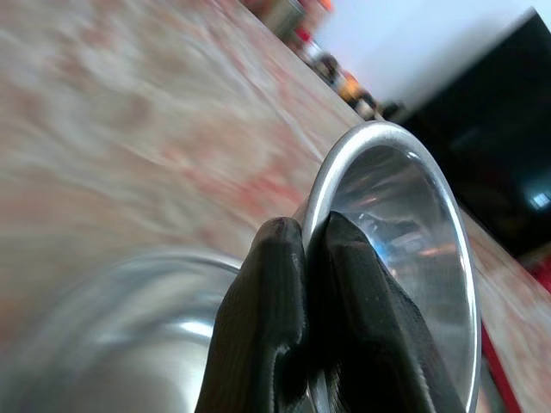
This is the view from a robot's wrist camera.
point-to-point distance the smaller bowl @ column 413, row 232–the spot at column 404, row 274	2.1 centimetres
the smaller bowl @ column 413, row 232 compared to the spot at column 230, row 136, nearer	the smaller bowl @ column 413, row 232
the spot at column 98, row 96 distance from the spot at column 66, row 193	10.1 centimetres
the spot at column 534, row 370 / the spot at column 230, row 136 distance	61.3 centimetres
